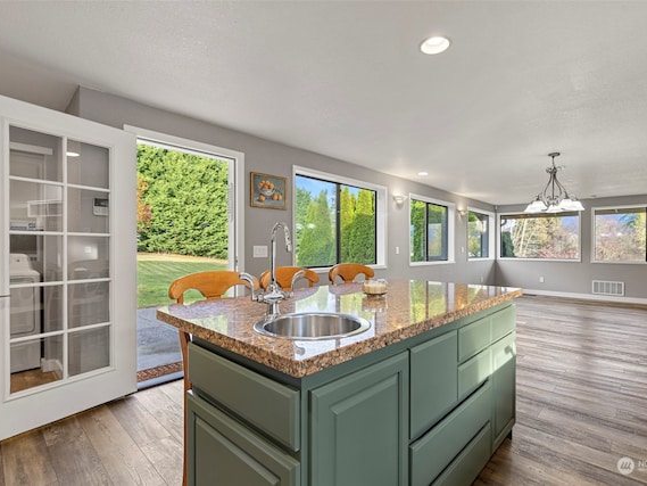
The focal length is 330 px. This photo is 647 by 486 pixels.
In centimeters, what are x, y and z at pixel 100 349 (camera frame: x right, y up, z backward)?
(-164, -79, -251)

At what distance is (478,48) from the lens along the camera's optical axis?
1.83 m

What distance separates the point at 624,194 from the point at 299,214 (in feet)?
23.4

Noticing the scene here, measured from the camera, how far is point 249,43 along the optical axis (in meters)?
1.89

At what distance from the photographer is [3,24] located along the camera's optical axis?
1.83m

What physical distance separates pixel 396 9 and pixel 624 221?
8296 mm

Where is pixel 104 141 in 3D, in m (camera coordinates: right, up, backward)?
(-1.60, 0.74, -2.48)

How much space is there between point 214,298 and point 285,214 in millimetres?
2067

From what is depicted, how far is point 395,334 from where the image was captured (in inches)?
43.2

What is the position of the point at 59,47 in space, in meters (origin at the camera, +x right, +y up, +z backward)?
(-1.56, 1.16, -2.02)

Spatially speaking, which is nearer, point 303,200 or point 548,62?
point 548,62

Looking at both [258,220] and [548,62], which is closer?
[548,62]

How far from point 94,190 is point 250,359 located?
2182 millimetres

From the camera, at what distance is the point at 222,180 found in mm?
7611

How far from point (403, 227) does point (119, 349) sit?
13.9ft

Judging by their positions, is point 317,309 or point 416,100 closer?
point 317,309

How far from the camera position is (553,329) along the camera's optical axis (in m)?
4.68

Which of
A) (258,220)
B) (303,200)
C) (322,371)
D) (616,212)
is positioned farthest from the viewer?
(616,212)

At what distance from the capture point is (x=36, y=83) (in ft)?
8.23

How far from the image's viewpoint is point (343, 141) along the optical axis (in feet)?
12.0

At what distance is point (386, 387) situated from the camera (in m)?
1.11

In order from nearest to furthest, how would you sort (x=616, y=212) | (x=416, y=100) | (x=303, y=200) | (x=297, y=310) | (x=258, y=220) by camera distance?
1. (x=297, y=310)
2. (x=416, y=100)
3. (x=258, y=220)
4. (x=303, y=200)
5. (x=616, y=212)

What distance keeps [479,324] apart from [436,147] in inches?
103
